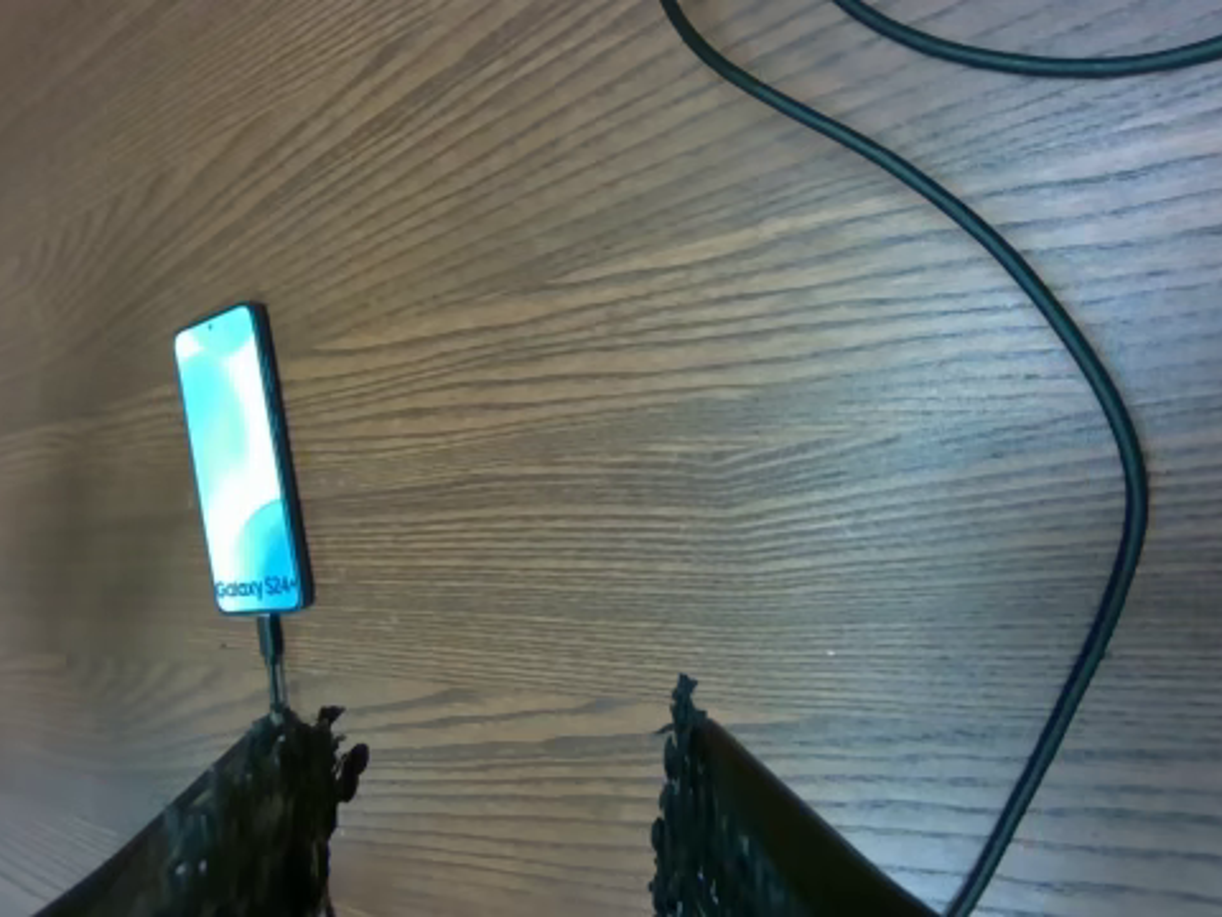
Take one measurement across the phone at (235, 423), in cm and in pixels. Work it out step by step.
Actual size ≈ 15.8 cm
Edges: (217, 313), (267, 612)
Apparent size = √((267 − 217)² + (612 − 313)²) = 303 px
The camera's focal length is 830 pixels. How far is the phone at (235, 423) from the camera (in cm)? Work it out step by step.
Distance = focal length × actual size ÷ apparent size = 830 × 15.8 ÷ 303 = 43.3 cm
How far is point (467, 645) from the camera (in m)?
0.360
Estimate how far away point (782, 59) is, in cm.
26.2
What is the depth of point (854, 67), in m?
0.250
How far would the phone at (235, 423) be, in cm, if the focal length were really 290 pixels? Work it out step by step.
Distance = focal length × actual size ÷ apparent size = 290 × 15.8 ÷ 303 = 15.1 cm
